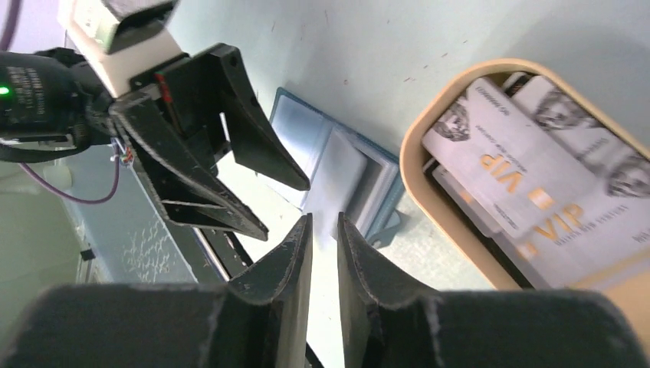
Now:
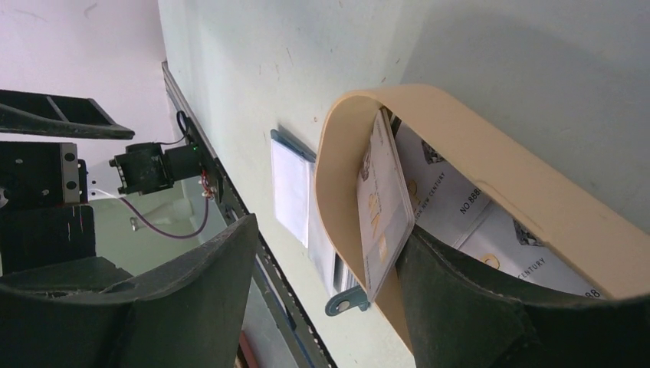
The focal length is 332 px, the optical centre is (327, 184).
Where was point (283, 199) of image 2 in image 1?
hidden
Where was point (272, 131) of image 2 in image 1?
[279, 88]
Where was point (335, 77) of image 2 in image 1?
[386, 45]
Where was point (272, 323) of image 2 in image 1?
hidden
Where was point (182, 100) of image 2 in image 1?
hidden
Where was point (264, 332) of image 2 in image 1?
hidden
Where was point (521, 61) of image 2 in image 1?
[578, 55]
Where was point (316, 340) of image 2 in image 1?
hidden
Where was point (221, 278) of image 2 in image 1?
on the gripper
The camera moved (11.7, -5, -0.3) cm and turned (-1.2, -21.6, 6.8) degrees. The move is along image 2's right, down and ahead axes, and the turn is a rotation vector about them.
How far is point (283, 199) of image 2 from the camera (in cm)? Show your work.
Match in image 1: hidden, so can't triangulate
Depth ~ 33.0 cm
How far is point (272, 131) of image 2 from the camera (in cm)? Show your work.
Match in image 1: (279, 88)
Lens distortion: small
Corrected for the turn = (279, 88) rotated by (1.2, 21.6, -6.8) degrees = (394, 78)
Parallax in x = 394 - 272 = 122 px
Pixels from centre = 394 - 327 = 67 px
Depth = (focal length * move right - pixels from centre * move ahead) / parallax = (332 * 11.7 - 67 * (-0.3)) / 122 = (3884.4 - (-20.1)) / 122 = 3904.5 / 122 = 32.0 cm
